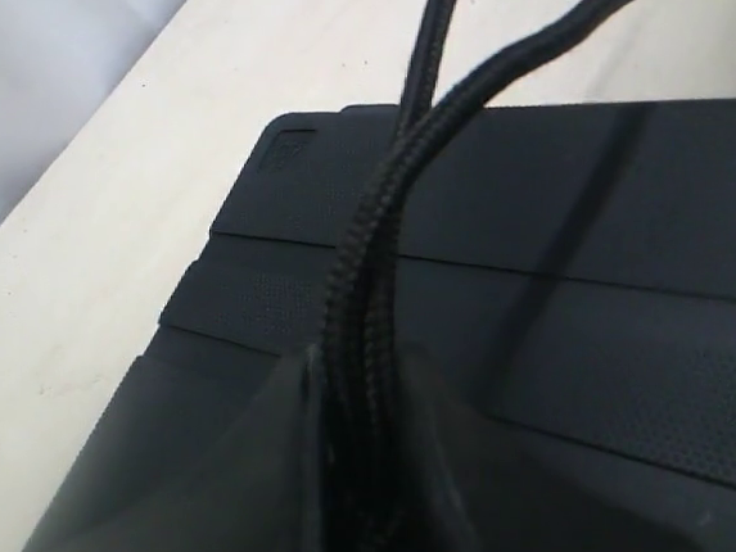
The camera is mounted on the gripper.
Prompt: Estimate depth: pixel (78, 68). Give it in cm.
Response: 43.1

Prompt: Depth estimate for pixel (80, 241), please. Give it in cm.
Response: 37.1

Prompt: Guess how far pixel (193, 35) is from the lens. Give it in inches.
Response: 17.5

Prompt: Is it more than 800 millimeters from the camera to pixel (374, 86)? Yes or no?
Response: No

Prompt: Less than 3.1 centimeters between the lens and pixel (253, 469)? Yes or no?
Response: No

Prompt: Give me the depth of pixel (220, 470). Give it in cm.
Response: 7.6

